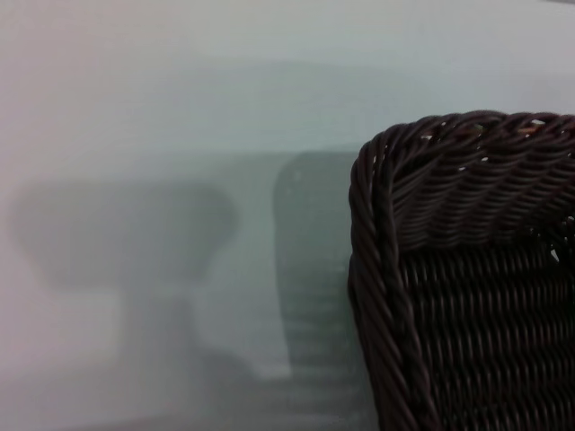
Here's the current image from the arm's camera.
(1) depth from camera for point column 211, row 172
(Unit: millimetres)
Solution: I'd estimate 306 mm.
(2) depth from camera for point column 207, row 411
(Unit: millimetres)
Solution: I'd estimate 261 mm.
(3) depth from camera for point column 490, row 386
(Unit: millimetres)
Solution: I'd estimate 300 mm.
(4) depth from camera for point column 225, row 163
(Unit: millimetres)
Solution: I'd estimate 310 mm.
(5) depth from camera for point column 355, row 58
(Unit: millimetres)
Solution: I'd estimate 368 mm.
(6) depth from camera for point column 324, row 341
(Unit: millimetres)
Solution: I'd estimate 289 mm.
